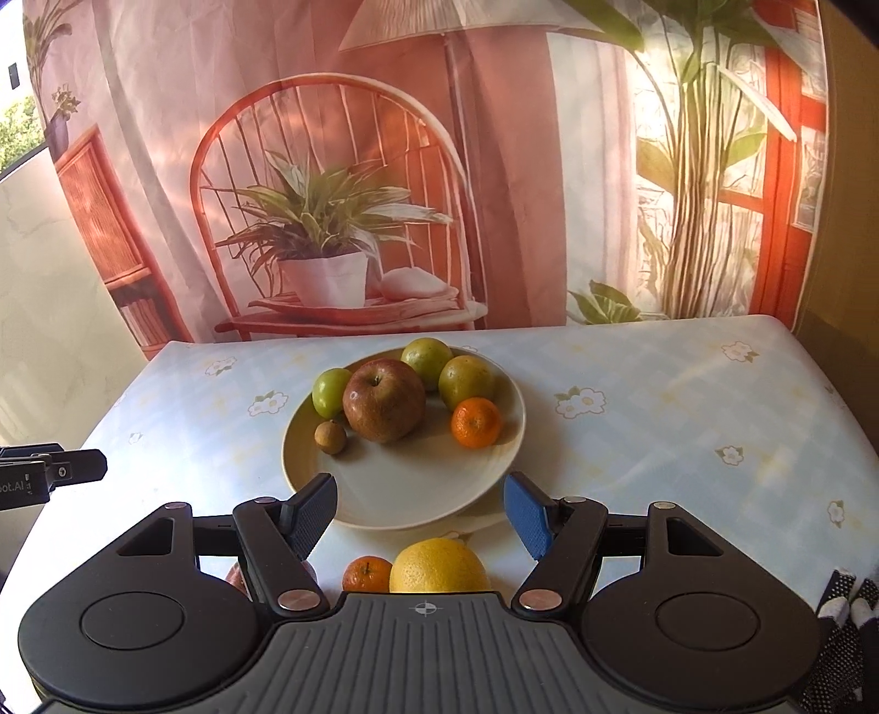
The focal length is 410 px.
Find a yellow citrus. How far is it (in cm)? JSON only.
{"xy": [439, 565], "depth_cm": 19.6}
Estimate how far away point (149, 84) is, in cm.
36.5
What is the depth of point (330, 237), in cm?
50.9
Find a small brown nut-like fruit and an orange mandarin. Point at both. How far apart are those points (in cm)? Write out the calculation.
Small brown nut-like fruit: pixel (330, 438), depth ≈ 32.3 cm
Orange mandarin: pixel (476, 421), depth ≈ 29.4 cm
Gap in the image plane ≈ 11.3 cm
Depth gap = 32.3 − 29.4 = 2.9 cm
Distance = √(gap in the image plane² + depth gap²) = √(11.3² + 2.9²) = 11.7 cm
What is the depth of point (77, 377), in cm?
80.7
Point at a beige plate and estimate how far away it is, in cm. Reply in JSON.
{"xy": [417, 494], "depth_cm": 28.9}
